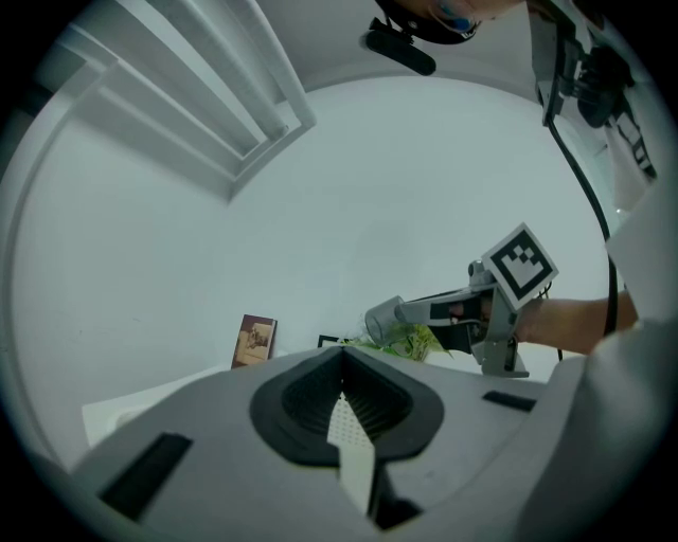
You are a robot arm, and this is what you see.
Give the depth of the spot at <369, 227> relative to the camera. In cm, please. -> 56.5 centimetres
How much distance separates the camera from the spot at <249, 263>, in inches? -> 27.1 inches
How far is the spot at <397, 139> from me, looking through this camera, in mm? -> 591 millimetres
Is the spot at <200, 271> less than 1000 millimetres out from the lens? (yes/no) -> yes
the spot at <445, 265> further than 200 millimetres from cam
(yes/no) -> yes
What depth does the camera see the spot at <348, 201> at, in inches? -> 23.8 inches
